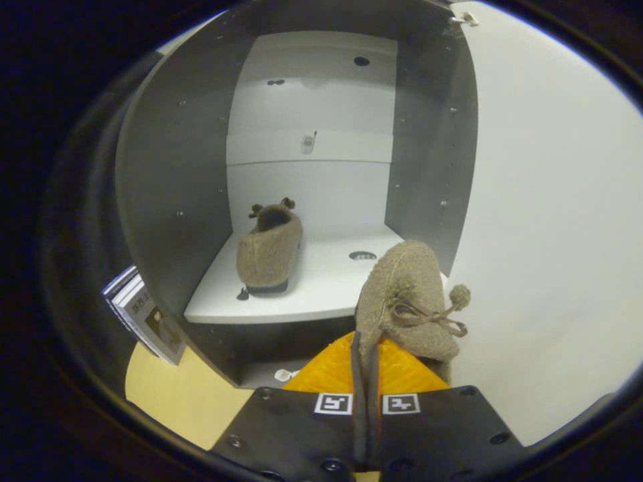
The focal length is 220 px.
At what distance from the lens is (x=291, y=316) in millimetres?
221

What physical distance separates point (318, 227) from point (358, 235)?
97 mm

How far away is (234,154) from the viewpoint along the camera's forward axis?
401mm

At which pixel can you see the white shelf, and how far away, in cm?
[310, 288], 26.5 cm

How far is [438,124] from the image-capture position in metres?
0.255

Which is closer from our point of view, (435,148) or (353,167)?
(435,148)

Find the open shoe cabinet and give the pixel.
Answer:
(169, 201)

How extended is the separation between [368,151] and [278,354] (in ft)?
1.647

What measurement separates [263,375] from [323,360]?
0.309 meters

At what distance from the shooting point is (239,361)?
0.330m

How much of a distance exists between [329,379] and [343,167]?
0.439m

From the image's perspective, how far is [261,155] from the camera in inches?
16.20

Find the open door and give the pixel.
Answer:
(558,234)

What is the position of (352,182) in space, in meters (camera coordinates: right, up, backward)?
(0.063, 0.146, -0.456)

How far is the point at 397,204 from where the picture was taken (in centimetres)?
42.9

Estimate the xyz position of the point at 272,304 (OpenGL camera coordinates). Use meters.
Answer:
(-0.057, -0.081, -0.234)

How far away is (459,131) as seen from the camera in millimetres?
213

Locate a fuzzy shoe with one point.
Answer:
(407,301)

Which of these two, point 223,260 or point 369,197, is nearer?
point 223,260

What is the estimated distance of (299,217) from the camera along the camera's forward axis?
0.480m
